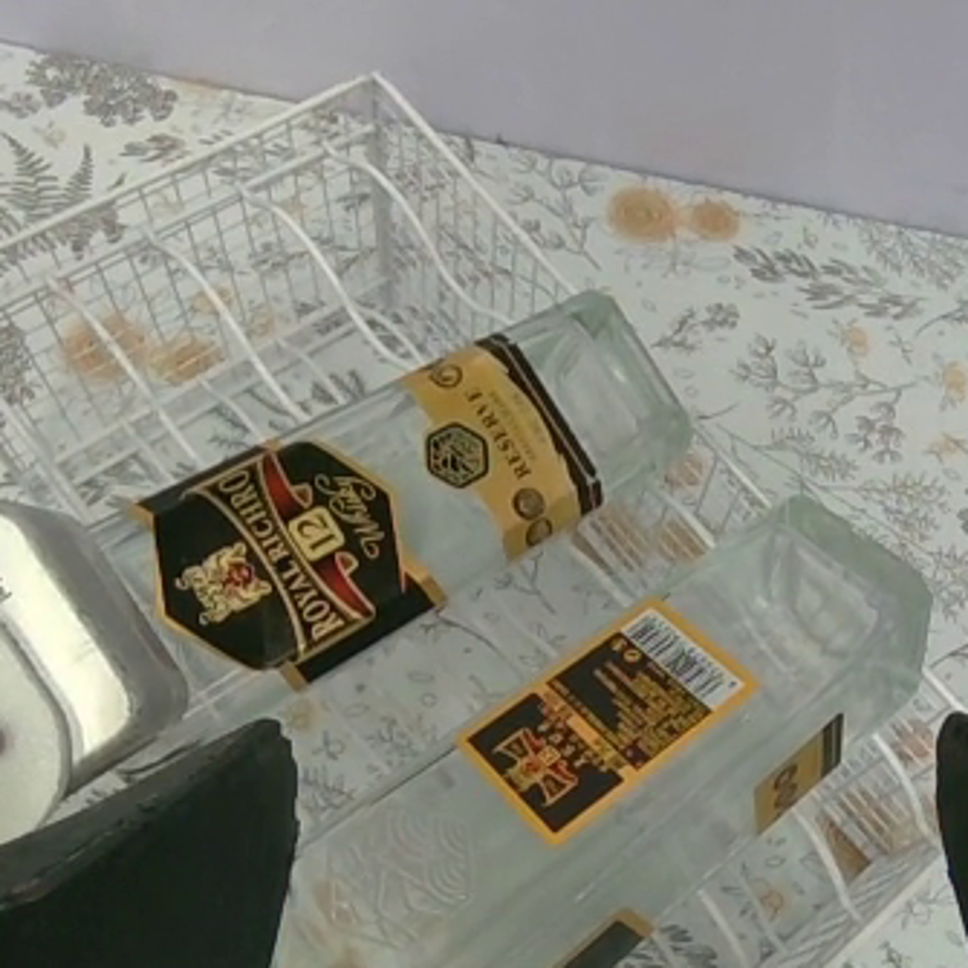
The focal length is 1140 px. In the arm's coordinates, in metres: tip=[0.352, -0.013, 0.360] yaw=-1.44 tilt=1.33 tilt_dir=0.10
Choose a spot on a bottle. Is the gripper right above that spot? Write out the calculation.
Bottle: at (475, 894)
Going straight down, the gripper lands at: (538, 937)
Error right in the image ~ -0.017 m
Error up in the image ~ 0.010 m
Image right, in the arm's axes = (cos(yaw), sin(yaw)) = (cos(-1.44), sin(-1.44)) = (0.130, -0.991)
Image up, in the arm's axes = (-sin(yaw), cos(yaw)) = (0.991, 0.130)
Move = error right * image right + error up * image up = -0.017 * (0.130, -0.991) + 0.010 * (0.991, 0.130) = (0.008, 0.018) m
New position = tip + move = (0.352, -0.013) + (0.008, 0.018) = (0.360, 0.005) m
Length of the move = sqrt(0.008**2 + 0.018**2) = 0.01970 m
Lined up (within 0.02 m)? 0.01970 < 0.02, so yes
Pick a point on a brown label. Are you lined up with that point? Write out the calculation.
Brown label: at (564, 749)
Going straight down, the gripper lands at: (538, 937)
Error right in the image ~ 0.005 m
Error up in the image ~ 0.049 m
Image right, in the arm's axes = (cos(yaw), sin(yaw)) = (cos(-1.44), sin(-1.44)) = (0.130, -0.991)
Image up, in the arm's axes = (-sin(yaw), cos(yaw)) = (0.991, 0.130)
Move = error right * image right + error up * image up = 0.005 * (0.130, -0.991) + 0.049 * (0.991, 0.130) = (0.049, 0.001) m
New position = tip + move = (0.352, -0.013) + (0.049, 0.001) = (0.401, -0.012) m
Length of the move = sqrt(0.049**2 + 0.001**2) = 0.049 m
Lined up (within 0.02 m)? 0.049 >= 0.02, so no
